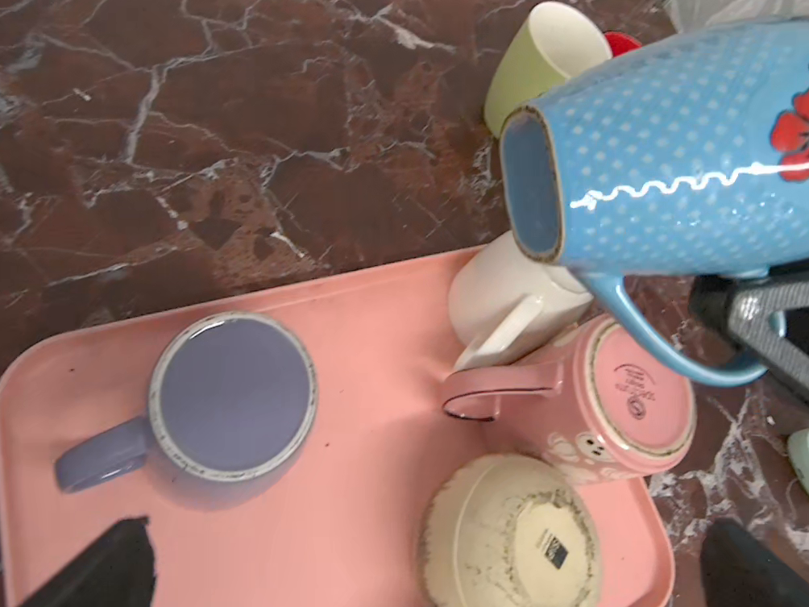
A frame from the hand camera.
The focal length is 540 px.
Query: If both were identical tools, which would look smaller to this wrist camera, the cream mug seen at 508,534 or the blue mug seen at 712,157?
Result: the cream mug
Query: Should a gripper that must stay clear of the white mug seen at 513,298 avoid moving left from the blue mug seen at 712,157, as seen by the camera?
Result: yes
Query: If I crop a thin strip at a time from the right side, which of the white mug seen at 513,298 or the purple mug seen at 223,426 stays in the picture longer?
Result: the purple mug
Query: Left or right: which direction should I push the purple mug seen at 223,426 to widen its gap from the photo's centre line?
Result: left
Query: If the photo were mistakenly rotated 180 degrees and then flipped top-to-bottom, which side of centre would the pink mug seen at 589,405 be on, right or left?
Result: left
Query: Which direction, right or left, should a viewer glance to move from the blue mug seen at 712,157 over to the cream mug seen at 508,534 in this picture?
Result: left
